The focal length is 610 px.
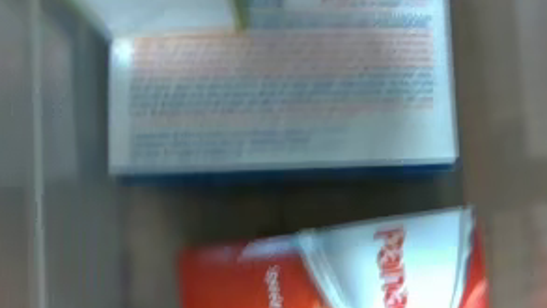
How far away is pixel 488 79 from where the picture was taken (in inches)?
8.30

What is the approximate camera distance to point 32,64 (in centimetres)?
21.0

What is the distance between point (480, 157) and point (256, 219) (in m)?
0.08

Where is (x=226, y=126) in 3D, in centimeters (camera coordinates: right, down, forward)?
(-1.3, -0.8, 17.4)

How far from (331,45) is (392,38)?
0.02 m

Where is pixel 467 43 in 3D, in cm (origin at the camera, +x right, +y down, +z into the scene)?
(7.0, -4.0, 21.3)

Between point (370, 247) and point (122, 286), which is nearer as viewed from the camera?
point (370, 247)

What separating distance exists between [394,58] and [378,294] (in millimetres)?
68

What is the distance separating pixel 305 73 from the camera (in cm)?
17.6

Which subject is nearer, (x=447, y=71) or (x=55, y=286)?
(x=447, y=71)

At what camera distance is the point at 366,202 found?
20.4 cm

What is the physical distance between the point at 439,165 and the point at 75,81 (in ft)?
0.40

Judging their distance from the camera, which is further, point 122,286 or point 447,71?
point 122,286

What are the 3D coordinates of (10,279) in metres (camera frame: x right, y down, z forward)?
(-0.082, 0.040, 0.201)

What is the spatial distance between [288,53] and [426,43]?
0.04 m

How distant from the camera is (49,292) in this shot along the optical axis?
0.20m

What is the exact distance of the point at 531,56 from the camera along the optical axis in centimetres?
21.2

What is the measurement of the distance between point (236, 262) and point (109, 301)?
0.06 meters

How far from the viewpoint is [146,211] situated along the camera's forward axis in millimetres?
204

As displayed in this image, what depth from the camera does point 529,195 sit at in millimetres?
205

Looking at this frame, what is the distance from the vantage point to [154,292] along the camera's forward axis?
0.656 feet
